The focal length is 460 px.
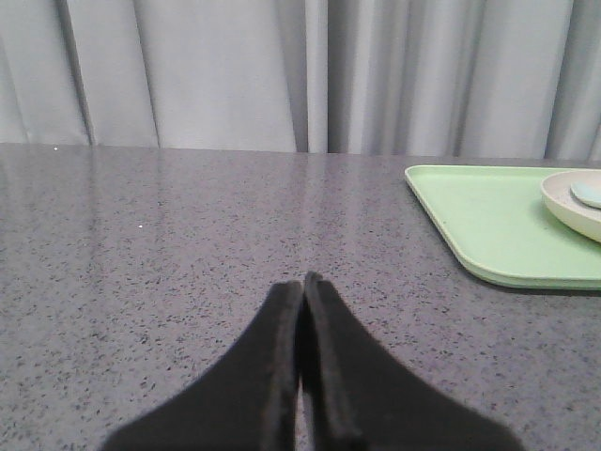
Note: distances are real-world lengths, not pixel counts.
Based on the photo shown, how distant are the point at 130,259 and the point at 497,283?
26.2 centimetres

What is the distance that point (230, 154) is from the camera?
63.9cm

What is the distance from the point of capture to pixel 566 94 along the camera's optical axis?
0.634 m

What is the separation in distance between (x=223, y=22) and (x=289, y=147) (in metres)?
0.184

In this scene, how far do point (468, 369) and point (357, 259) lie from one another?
12.7cm

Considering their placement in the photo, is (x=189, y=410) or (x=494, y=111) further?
(x=494, y=111)

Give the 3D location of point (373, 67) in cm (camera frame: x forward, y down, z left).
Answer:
(61.9, -18.4, -9.7)

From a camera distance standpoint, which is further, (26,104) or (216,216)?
(26,104)

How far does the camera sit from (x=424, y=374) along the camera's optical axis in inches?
9.23

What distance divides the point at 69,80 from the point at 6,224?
295 mm

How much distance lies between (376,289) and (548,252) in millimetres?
156

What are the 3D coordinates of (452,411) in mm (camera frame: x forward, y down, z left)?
(65, 29, -21)

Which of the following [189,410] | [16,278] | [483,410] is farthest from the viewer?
[16,278]

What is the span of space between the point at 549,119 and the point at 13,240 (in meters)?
0.654

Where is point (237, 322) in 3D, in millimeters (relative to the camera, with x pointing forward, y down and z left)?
(272, 70, 38)

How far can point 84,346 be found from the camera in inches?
9.85

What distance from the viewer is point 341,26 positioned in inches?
24.16

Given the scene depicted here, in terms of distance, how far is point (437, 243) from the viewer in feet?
1.247

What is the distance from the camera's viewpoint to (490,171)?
55.3 centimetres

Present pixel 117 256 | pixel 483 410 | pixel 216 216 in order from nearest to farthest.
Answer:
pixel 483 410 < pixel 117 256 < pixel 216 216

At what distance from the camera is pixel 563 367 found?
24.2 centimetres

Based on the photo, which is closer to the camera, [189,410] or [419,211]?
[189,410]

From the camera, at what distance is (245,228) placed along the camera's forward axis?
40.1 centimetres
